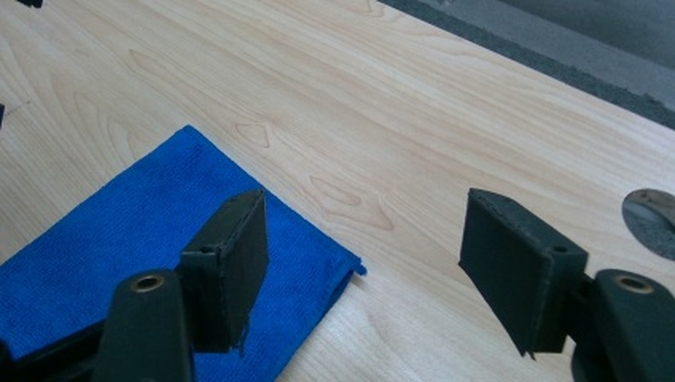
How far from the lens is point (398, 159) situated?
9.14 inches

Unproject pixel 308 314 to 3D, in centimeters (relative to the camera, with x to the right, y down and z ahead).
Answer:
(-1.5, 6.3, 17.4)

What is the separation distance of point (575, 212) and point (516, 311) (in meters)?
0.176

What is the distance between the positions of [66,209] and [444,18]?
4.418ft

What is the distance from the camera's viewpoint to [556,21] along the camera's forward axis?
4.109 ft

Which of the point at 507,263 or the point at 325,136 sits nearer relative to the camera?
the point at 507,263

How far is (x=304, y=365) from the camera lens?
170 mm

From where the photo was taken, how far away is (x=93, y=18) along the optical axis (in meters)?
0.301

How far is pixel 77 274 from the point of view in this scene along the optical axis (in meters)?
0.181

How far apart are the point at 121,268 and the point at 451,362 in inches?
7.07

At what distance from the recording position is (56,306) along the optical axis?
0.175 metres

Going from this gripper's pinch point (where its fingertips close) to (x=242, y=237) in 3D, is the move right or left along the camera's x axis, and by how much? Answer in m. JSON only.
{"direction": "left", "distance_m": 0.030}

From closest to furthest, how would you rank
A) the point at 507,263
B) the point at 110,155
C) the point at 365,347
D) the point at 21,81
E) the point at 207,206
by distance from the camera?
the point at 507,263 → the point at 365,347 → the point at 207,206 → the point at 110,155 → the point at 21,81

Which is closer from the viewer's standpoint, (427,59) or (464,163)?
(464,163)

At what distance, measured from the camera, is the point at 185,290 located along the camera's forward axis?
2.47 inches

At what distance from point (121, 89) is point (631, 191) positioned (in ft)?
1.193

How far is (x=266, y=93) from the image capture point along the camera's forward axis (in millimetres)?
260

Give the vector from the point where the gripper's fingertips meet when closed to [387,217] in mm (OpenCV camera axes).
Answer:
(22, 10, 98)

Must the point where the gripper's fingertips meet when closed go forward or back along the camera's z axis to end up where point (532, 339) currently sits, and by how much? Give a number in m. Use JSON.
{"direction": "back", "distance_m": 0.040}

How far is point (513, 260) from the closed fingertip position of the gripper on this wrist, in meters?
0.047

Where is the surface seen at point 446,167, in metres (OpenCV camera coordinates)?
(0.073, -0.015, 0.230)

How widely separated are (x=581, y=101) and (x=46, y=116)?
395 mm

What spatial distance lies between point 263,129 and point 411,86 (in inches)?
4.63

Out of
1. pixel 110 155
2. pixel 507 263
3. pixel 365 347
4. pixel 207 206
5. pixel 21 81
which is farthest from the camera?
pixel 21 81

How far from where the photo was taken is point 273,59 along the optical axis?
0.279m

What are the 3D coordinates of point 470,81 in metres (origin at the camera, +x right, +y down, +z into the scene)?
(0.105, -0.085, 0.271)

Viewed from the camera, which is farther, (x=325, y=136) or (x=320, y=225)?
(x=325, y=136)
